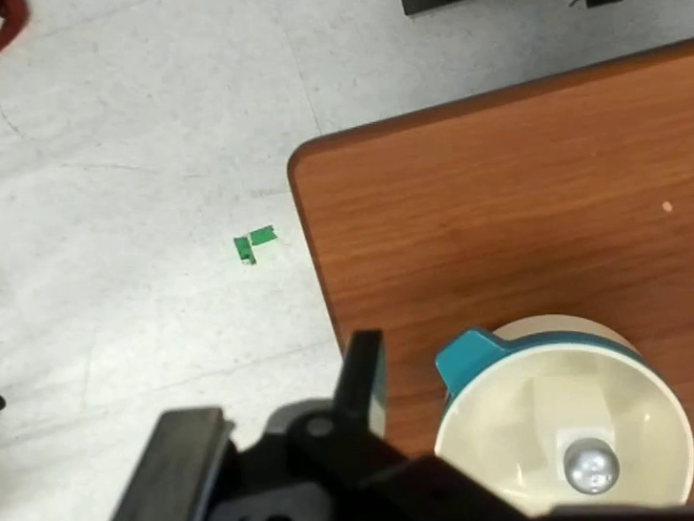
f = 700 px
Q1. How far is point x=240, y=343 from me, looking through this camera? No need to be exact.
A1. 129 cm

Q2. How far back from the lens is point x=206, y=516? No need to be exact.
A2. 10 cm

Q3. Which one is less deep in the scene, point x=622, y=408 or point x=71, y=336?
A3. point x=622, y=408

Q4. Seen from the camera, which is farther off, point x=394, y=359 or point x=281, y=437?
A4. point x=394, y=359

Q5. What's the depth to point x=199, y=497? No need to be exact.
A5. 10 cm

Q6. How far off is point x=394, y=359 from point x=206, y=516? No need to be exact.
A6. 30 cm

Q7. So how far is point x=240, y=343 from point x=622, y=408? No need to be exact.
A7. 102 cm

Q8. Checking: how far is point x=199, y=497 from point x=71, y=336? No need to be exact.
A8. 135 cm

